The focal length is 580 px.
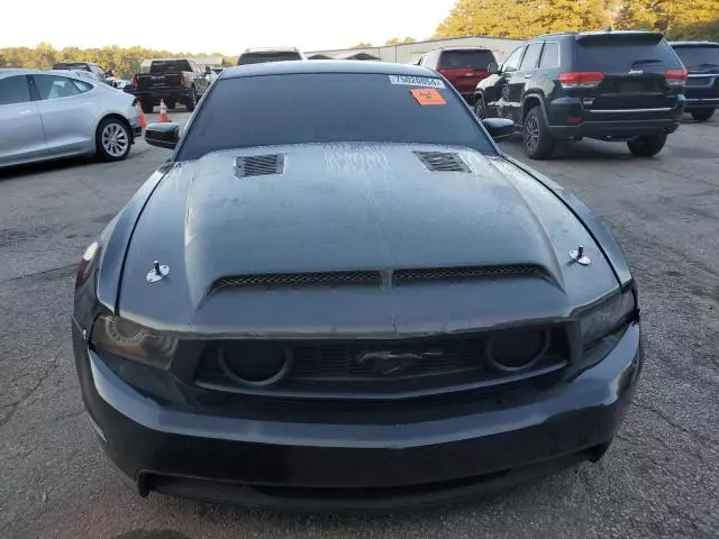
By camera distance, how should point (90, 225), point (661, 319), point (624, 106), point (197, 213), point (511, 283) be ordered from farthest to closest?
point (624, 106) > point (90, 225) > point (661, 319) > point (197, 213) > point (511, 283)

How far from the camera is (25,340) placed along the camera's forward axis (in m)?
3.29

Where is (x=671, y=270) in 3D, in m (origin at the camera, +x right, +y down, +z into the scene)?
(2.28, 0.00, 4.24)

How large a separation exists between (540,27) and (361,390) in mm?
49357

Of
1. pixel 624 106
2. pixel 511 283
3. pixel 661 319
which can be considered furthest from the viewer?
pixel 624 106

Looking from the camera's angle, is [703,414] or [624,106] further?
[624,106]

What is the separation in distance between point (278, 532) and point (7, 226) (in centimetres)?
535

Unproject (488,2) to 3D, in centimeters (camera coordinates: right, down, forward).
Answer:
(1132, -2347, 5088)

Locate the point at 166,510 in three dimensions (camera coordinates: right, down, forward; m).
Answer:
(-0.65, 0.82, 1.96)

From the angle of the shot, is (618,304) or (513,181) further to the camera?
(513,181)

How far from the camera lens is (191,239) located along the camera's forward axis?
6.22 ft

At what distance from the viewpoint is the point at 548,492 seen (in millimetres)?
2029

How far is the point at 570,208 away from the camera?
2258 millimetres

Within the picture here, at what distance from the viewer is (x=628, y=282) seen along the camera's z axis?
190 centimetres

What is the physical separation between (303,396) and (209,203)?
0.92m

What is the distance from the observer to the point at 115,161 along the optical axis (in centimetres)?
955

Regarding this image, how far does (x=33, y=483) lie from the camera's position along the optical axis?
2.15 metres

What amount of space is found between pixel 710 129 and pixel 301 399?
43.7 ft

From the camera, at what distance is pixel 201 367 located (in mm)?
1610

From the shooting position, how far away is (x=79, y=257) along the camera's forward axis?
15.5 feet

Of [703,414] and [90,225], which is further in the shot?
[90,225]

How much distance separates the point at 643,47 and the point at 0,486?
8693 mm

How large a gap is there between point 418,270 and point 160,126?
8.28ft
